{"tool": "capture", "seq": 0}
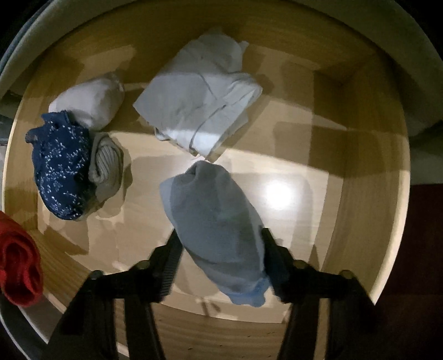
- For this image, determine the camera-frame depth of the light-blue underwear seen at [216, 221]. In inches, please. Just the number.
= 3.5
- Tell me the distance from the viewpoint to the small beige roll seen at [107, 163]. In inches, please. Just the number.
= 4.5
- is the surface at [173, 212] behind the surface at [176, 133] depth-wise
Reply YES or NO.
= NO.
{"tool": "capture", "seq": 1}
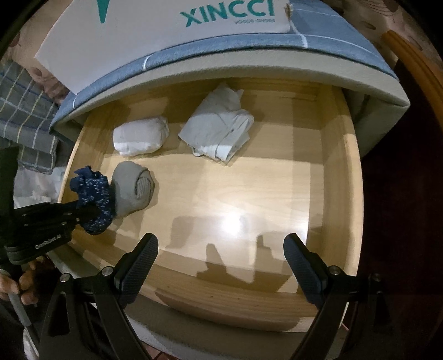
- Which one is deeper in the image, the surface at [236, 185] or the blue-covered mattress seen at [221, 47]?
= surface at [236, 185]
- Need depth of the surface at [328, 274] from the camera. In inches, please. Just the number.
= 2.5
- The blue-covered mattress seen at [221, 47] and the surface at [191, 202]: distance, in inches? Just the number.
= 6.9
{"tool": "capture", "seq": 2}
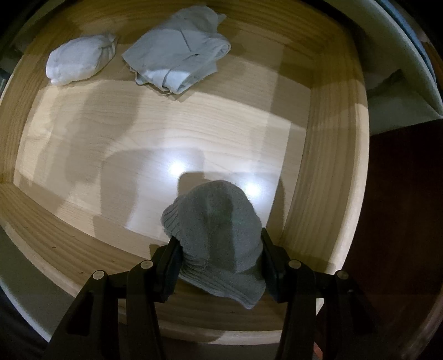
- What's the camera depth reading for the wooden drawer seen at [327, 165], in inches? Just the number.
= 4.2
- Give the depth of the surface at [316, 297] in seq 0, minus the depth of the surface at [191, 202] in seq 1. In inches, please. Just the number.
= -6.5
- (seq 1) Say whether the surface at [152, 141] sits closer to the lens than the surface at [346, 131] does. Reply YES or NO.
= NO.
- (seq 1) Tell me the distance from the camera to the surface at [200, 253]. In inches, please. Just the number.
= 7.7
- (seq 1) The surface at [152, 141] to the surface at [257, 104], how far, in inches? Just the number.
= 6.4
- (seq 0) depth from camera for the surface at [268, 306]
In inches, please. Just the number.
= 5.3
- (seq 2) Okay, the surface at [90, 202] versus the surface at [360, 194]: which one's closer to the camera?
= surface at [360, 194]
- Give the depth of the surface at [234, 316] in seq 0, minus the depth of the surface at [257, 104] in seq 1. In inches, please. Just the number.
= -3.9
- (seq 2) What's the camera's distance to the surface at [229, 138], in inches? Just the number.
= 5.6
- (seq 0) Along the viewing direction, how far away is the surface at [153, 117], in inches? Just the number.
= 4.7
